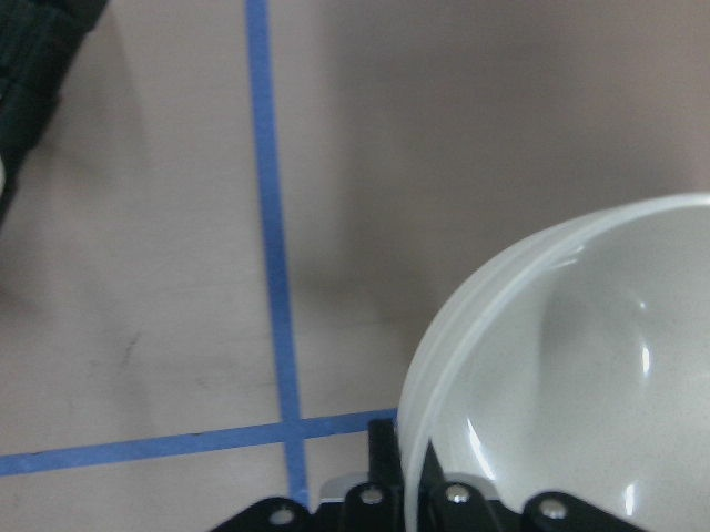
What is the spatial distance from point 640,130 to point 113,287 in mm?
272

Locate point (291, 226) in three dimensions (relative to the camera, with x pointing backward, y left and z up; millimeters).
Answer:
(-247, 32, 20)

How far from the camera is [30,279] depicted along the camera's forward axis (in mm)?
234

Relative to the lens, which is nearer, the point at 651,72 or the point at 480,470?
the point at 480,470

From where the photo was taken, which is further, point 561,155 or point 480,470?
point 561,155

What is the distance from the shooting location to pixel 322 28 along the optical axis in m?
0.238

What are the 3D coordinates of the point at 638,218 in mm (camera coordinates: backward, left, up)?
(-173, -94, 17)

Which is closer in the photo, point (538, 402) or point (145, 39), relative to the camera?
point (538, 402)

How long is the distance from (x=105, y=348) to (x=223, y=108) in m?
0.126

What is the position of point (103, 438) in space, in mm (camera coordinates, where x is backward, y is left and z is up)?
(-248, 123, -82)

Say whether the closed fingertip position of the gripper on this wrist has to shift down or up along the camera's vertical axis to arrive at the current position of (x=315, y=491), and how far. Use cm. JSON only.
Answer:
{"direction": "down", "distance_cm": 5.8}

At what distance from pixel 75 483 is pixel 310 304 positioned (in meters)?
0.143

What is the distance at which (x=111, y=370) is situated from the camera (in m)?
0.244

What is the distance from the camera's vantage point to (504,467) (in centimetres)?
20.2

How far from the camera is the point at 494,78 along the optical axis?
25.1cm

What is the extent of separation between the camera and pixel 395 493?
11.5 centimetres

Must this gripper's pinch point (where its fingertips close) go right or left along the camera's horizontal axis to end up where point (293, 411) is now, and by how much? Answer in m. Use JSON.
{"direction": "left", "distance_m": 0.045}

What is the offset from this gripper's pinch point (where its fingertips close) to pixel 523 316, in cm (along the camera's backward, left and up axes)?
(-4.5, -5.3, 3.8)

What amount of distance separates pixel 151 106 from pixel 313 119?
73mm

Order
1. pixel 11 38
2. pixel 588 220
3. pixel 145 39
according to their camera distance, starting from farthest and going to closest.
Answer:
pixel 145 39 → pixel 11 38 → pixel 588 220

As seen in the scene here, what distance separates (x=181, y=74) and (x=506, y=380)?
0.194 meters

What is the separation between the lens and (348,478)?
0.127m

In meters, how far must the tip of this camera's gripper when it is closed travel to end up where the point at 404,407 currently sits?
0.015

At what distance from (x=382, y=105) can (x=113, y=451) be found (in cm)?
21.1

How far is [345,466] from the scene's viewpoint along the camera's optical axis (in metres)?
0.266

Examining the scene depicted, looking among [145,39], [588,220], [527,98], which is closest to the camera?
[588,220]

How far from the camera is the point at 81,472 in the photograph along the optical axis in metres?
0.248
